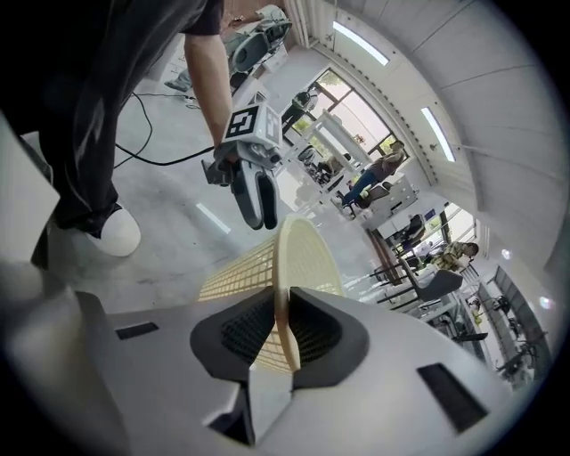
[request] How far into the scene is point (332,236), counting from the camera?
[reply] 1.2 meters
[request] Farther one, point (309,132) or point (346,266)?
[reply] point (309,132)
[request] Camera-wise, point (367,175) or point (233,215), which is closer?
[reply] point (233,215)
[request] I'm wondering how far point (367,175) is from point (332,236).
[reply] 1.5 meters
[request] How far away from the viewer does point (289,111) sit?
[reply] 2.8 meters
